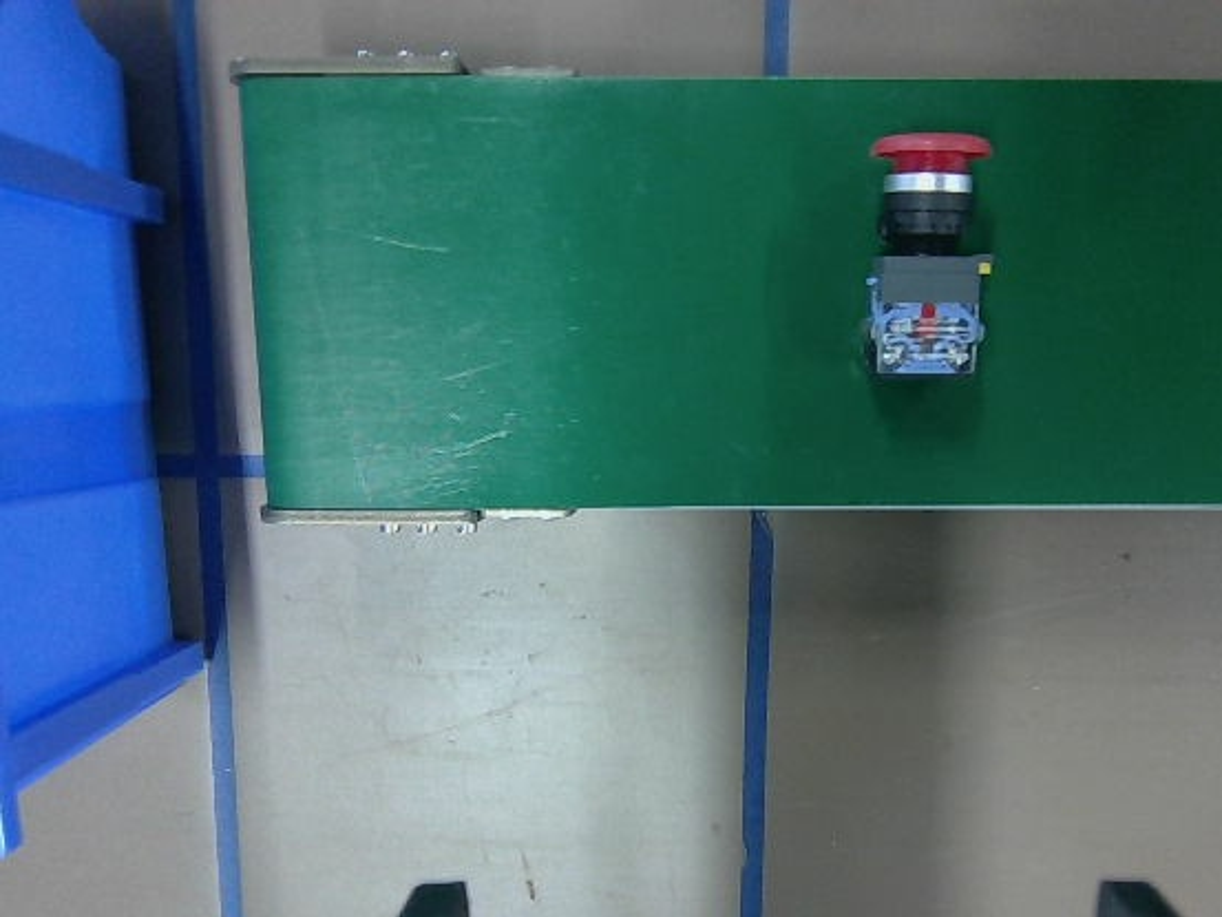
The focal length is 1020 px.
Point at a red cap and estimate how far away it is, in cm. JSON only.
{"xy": [915, 153], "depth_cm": 34.7}
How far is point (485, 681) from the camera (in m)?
0.457
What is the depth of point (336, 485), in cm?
37.3
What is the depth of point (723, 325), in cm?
36.7
